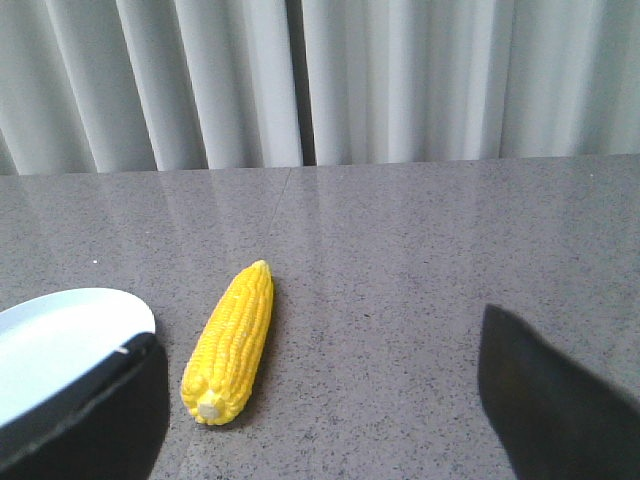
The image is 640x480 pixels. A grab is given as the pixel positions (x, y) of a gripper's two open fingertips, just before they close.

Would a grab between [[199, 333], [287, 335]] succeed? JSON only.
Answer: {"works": true}

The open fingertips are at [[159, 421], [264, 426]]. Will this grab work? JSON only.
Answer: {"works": false, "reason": "slips"}

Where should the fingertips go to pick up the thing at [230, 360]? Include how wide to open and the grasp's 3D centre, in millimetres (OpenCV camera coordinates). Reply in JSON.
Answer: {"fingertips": [[194, 335], [290, 340]], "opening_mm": 84, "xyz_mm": [-63, 91, 412]}

